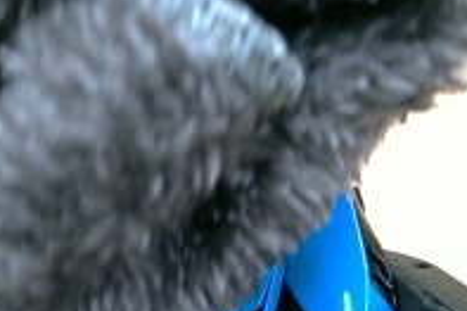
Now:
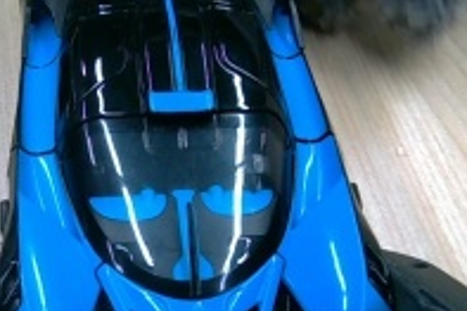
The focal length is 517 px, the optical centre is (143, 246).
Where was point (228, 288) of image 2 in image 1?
moved
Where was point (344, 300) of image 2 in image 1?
moved
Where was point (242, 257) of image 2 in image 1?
moved
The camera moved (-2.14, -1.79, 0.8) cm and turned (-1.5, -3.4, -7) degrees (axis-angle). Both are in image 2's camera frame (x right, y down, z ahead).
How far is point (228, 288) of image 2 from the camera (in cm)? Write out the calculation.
Match in image 1: it moved, so can't triangulate
Depth ≈ 7.4 cm
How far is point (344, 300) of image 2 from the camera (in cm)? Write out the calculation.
Match in image 1: it moved, so can't triangulate
Depth ≈ 7.6 cm
